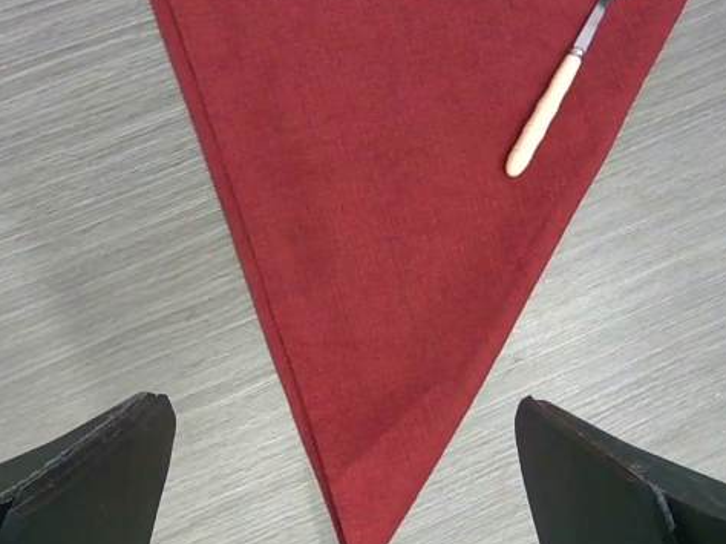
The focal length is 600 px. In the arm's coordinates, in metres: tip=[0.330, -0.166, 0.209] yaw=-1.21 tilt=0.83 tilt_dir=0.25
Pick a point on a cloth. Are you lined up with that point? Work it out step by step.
Cloth: pixel (360, 95)
Going straight down, the gripper lands at: (303, 348)
Error right in the image ≈ 0.030 m
Error up in the image ≈ 0.139 m
Image right, in the arm's axes = (cos(yaw), sin(yaw)) = (cos(-1.21), sin(-1.21)) = (0.353, -0.936)
Image up, in the arm's axes = (-sin(yaw), cos(yaw)) = (0.936, 0.353)
Move = error right × image right + error up × image up = 0.030 × (0.353, -0.936) + 0.139 × (0.936, 0.353) = (0.141, 0.021) m
New position = tip + move = (0.330, -0.166) + (0.141, 0.021) = (0.471, -0.145) m
Distance to move = √(0.141² + 0.021²) = 0.143 m
Lined up (within 0.02 m)? 0.143 ≥ 0.02, so no
